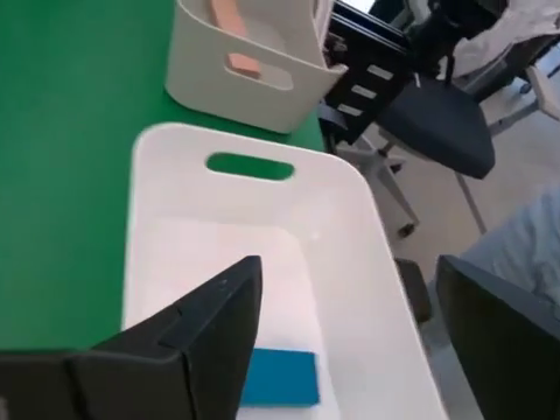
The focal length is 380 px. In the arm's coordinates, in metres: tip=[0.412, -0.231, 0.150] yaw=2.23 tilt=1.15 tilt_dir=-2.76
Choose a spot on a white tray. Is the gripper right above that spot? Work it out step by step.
White tray: pixel (345, 222)
Where the gripper would land: (201, 396)
Gap right in the image ~ 0.059 m
Gap up in the image ~ 0.102 m
Image right, in the arm's axes = (cos(yaw), sin(yaw)) = (cos(2.23), sin(2.23)) = (-0.612, 0.790)
Image up, in the arm's axes = (-sin(yaw), cos(yaw)) = (-0.790, -0.612)
Move = gap right * image right + gap up * image up = 0.059 * (-0.612, 0.790) + 0.102 * (-0.790, -0.612) = (-0.117, -0.016) m
Target = tip + move = (0.412, -0.231) + (-0.117, -0.016) = (0.295, -0.247) m
Distance to move = sqrt((-0.117)**2 + (-0.016)**2) = 0.118 m
Lined up (within 0.02 m)? 0.118 >= 0.02, so no
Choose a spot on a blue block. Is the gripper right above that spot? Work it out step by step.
Blue block: pixel (281, 379)
Where the gripper would land: (201, 396)
Gap right in the image ~ 0.035 m
Gap up in the image ~ 0.007 m
Image right, in the arm's axes = (cos(yaw), sin(yaw)) = (cos(2.23), sin(2.23)) = (-0.612, 0.790)
Image up, in the arm's axes = (-sin(yaw), cos(yaw)) = (-0.790, -0.612)
Move = gap right * image right + gap up * image up = 0.035 * (-0.612, 0.790) + 0.007 * (-0.790, -0.612) = (-0.027, 0.023) m
Target = tip + move = (0.412, -0.231) + (-0.027, 0.023) = (0.385, -0.208) m
Distance to move = sqrt((-0.027)**2 + 0.023**2) = 0.035 m
Lined up (within 0.02 m)? 0.035 >= 0.02, so no
